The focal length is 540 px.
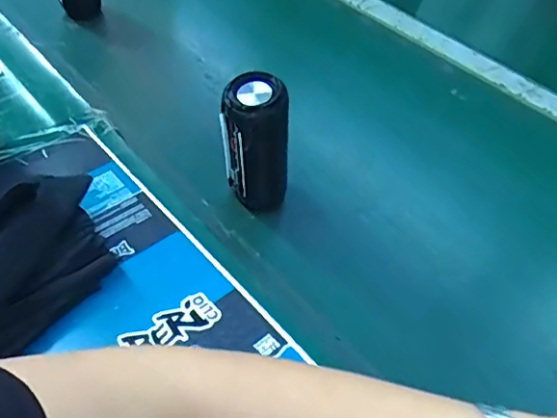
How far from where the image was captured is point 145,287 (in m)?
0.496

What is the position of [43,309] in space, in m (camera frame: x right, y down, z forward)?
(-0.195, 0.084, 0.453)

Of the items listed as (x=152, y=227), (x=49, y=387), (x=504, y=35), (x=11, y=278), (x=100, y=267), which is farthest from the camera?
(x=504, y=35)

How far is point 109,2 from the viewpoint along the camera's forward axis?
2.734 ft

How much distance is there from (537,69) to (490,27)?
0.312 meters

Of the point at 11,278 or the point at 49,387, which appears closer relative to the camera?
the point at 49,387

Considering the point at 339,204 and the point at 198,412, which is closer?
the point at 198,412

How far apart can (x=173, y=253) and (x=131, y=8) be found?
53.1 centimetres

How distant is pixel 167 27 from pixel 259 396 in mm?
789

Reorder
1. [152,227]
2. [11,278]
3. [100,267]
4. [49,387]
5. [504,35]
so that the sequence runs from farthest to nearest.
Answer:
[504,35] > [152,227] > [100,267] > [11,278] > [49,387]

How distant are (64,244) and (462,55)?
2.014ft

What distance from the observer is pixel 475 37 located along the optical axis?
124.7 centimetres

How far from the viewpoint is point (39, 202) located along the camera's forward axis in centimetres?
47.1

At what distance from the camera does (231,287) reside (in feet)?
1.636

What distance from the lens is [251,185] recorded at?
55.2 cm

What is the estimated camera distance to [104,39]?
2.766ft

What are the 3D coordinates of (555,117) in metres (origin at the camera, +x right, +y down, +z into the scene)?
(0.360, -0.120, 0.706)

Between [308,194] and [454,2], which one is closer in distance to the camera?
[308,194]

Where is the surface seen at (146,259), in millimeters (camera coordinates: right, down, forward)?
(-125, 48, 516)

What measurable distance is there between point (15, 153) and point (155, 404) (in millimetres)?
426

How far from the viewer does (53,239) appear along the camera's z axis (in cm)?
46.2

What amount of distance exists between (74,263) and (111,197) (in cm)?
10.4

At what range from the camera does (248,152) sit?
1.716 feet
